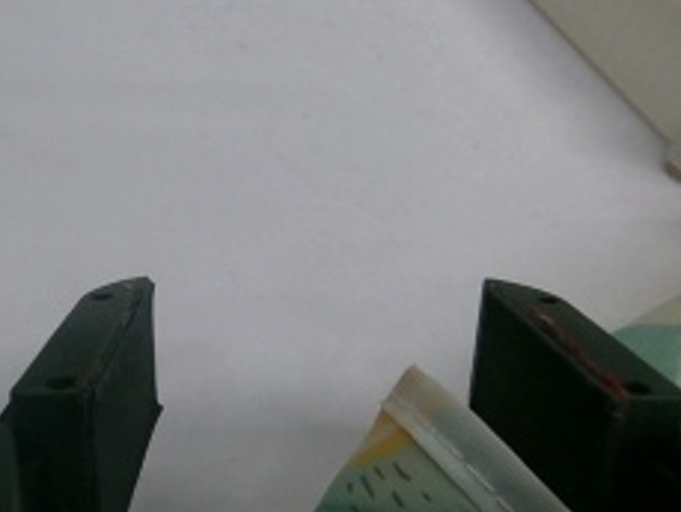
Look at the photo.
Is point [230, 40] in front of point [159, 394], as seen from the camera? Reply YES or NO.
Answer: NO.
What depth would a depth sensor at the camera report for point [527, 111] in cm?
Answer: About 22.6 centimetres.
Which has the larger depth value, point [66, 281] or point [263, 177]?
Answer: Point [263, 177].
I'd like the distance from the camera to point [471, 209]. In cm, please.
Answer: About 18.4 centimetres.
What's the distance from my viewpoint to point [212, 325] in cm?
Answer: About 13.8 centimetres.
